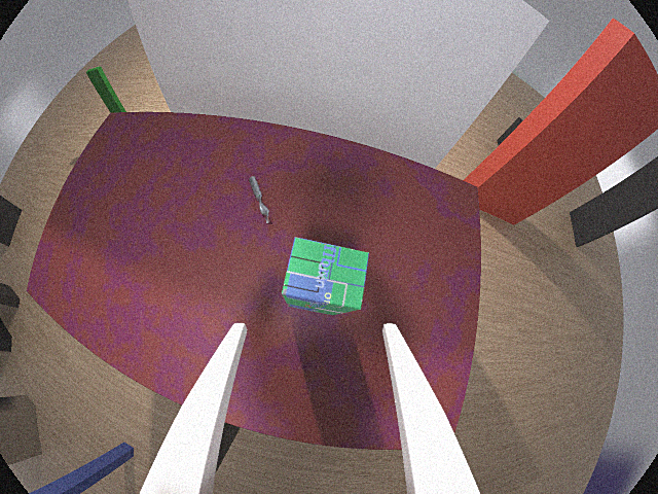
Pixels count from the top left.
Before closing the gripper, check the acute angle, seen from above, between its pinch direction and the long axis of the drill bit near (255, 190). 65 deg
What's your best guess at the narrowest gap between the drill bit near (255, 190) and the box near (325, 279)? 8.4cm
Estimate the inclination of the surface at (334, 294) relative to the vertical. 90 deg
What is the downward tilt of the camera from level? 71 deg
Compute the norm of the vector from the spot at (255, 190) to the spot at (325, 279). 23.3cm
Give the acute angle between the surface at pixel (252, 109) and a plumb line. 0 deg
